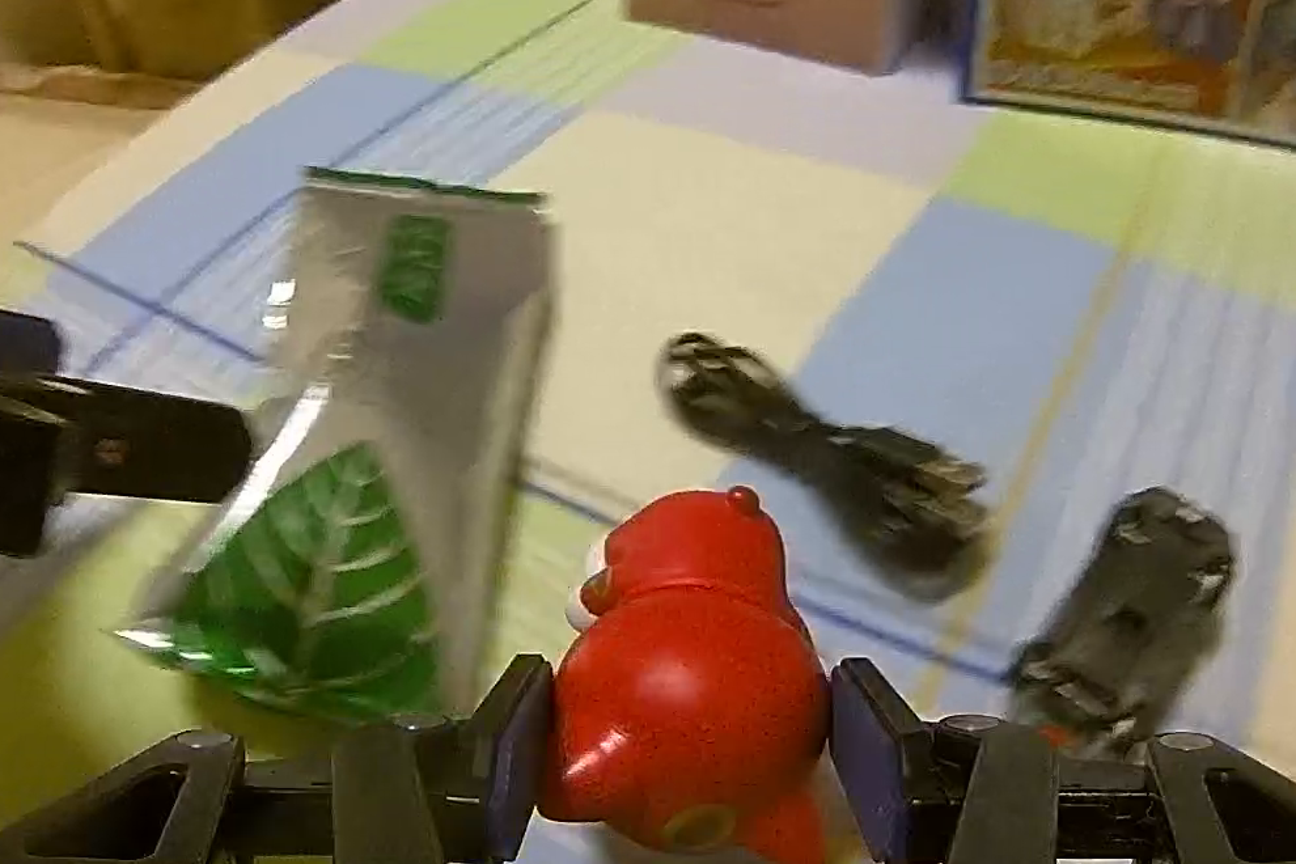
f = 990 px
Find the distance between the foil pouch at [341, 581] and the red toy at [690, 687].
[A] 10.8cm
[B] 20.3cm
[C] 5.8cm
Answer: A
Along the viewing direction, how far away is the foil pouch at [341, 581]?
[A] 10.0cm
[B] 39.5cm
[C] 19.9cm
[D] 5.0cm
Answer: C
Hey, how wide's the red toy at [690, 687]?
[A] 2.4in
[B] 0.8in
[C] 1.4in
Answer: C
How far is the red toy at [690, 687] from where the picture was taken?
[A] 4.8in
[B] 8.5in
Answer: A
